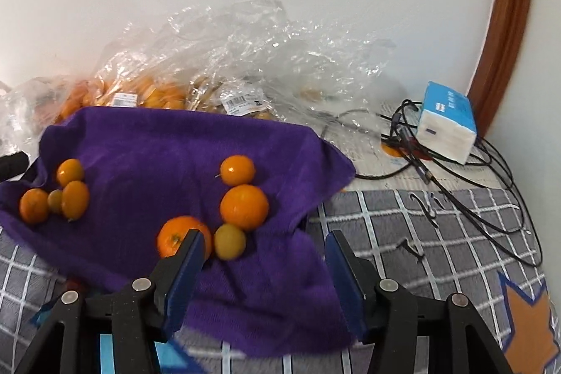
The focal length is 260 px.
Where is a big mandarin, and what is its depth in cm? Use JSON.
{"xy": [244, 204], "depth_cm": 20.5}
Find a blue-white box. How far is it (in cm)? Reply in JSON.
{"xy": [447, 129], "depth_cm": 28.2}
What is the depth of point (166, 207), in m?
0.230
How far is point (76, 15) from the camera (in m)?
0.311
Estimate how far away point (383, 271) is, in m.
0.189
